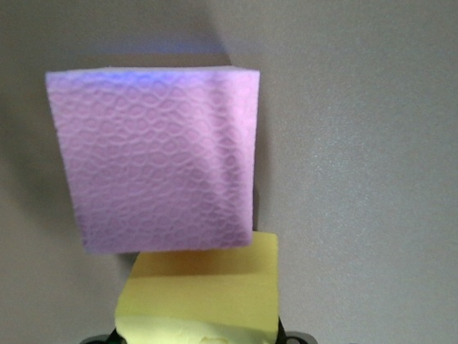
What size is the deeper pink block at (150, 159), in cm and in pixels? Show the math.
True size ~ 5.9 cm
Opposite edges: (64, 161), (253, 158)
Size in pixels = sqrt((253 - 64)**2 + (161 - 158)**2) = 189 px
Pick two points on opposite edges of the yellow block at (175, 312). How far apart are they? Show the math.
True size ~ 5.8 cm
Opposite edges: (116, 312), (277, 312)
Size in pixels = 277 - 116 = 161 px
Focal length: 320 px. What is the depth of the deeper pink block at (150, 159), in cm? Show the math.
Distance = focal length * true size / size in pixels = 320 * 5.9 / 189 = 10.0 cm
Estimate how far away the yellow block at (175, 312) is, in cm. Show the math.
Distance = focal length * true size / size in pixels = 320 * 5.8 / 161 = 11.5 cm
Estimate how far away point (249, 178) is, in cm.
10.2
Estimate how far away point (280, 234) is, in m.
0.184
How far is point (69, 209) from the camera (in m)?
0.181
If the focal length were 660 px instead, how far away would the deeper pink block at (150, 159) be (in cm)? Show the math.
Distance = focal length * true size / size in pixels = 660 * 5.9 / 189 = 20.6 cm
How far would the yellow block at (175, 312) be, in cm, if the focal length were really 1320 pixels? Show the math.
Distance = focal length * true size / size in pixels = 1320 * 5.8 / 161 = 47.6 cm
